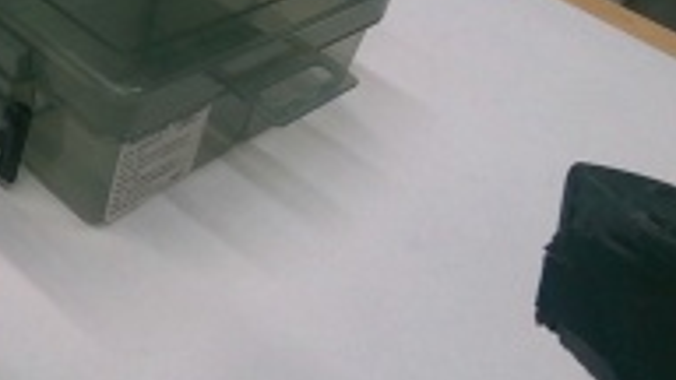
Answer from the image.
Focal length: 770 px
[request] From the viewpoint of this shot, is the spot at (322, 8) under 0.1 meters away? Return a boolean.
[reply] false
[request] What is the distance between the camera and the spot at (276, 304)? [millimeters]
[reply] about 201 millimeters
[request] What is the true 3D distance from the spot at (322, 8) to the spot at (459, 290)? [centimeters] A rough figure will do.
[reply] about 9 centimeters
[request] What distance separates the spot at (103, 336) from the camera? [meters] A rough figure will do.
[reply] about 0.17 meters
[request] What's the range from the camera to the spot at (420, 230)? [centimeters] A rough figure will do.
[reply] about 25 centimeters
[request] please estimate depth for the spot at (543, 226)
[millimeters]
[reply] about 269 millimeters
